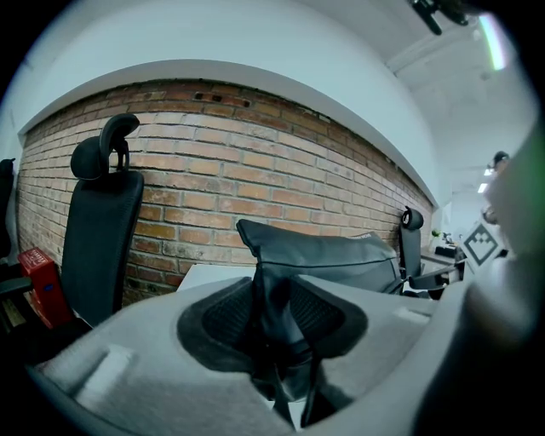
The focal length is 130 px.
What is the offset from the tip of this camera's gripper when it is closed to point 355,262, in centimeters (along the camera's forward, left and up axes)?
(2.6, -9.3, -0.4)

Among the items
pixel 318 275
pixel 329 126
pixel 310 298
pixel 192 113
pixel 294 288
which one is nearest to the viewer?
pixel 310 298

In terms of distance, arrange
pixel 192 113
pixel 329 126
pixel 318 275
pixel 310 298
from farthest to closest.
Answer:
pixel 329 126, pixel 192 113, pixel 318 275, pixel 310 298

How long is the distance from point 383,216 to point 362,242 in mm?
798

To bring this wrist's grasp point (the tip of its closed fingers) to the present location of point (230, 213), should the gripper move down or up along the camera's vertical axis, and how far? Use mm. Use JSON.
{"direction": "up", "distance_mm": 63}

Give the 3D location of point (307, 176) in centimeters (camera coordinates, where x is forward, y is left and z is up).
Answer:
(49.8, -14.3, 16.0)

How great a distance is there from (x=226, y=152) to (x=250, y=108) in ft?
0.697

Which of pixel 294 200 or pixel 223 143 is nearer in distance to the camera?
pixel 223 143

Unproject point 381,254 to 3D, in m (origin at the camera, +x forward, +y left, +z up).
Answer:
(0.159, -0.169, -0.059)

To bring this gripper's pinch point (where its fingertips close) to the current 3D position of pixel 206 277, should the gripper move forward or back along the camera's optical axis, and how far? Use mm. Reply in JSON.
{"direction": "forward", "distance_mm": 225}

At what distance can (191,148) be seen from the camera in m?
0.362

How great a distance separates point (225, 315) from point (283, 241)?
0.253 feet

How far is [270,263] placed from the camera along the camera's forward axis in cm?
10.1

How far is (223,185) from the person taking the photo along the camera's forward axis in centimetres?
40.6

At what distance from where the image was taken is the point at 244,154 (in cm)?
41.9

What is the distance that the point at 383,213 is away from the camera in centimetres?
69.2

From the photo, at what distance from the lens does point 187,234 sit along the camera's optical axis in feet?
1.245

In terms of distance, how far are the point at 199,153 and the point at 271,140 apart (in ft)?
0.853

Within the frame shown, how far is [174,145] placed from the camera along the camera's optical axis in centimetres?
34.2

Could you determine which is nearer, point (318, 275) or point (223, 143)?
point (318, 275)

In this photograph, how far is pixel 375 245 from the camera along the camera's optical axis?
172 millimetres

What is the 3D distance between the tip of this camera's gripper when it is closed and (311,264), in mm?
30

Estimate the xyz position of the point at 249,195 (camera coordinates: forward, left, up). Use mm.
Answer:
(434, 78, 71)

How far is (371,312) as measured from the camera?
0.132 feet

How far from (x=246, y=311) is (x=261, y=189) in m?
0.397

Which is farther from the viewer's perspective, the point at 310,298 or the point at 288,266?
the point at 288,266

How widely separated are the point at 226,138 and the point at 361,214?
72.6 centimetres
